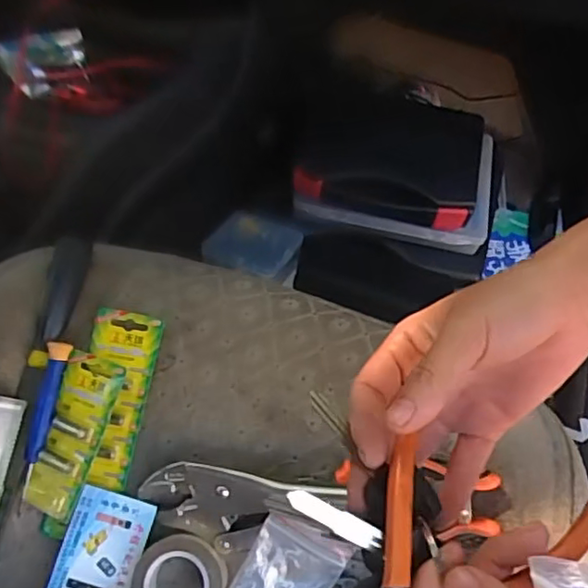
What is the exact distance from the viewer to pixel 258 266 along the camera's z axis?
2.397ft

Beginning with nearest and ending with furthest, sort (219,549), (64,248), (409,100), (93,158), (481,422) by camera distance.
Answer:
(481,422)
(219,549)
(64,248)
(93,158)
(409,100)

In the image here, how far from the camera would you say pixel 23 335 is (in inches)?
18.09

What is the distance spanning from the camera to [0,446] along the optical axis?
0.420 metres

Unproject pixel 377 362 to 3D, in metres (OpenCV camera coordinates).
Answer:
(0.039, 0.032, 0.286)

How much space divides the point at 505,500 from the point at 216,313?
0.249 m

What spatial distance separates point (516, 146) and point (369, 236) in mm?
277

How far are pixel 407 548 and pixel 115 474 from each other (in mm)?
275

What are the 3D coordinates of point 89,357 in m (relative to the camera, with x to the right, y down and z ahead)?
(-0.151, 0.047, 0.453)

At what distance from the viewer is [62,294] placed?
0.472m

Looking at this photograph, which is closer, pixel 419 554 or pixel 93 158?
pixel 419 554

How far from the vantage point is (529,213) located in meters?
0.918

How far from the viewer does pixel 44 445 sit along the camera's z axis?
17.36 inches

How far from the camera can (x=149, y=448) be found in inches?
17.54

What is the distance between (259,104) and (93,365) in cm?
55.7

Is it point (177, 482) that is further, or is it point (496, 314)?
point (177, 482)

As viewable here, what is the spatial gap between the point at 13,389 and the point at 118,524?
0.415 feet

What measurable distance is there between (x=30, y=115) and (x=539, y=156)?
675 mm

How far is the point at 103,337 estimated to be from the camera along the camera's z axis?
46.5cm

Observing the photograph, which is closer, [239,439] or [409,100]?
[239,439]

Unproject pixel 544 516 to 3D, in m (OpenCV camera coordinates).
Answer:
(0.163, 0.144, 0.393)

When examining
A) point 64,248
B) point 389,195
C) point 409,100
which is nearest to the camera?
point 64,248

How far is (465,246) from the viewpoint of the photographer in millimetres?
781
